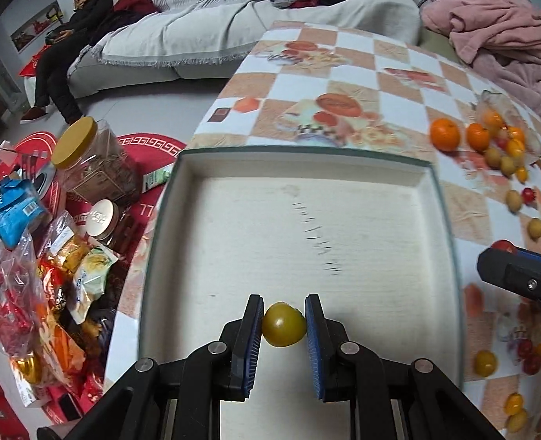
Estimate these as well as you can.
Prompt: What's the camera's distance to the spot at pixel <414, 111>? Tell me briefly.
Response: The camera is 9.6 in from the spot at pixel <414, 111>.

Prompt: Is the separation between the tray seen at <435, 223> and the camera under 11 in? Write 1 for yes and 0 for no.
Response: 1

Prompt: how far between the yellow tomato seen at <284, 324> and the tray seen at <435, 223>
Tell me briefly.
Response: 6.0 in or so.

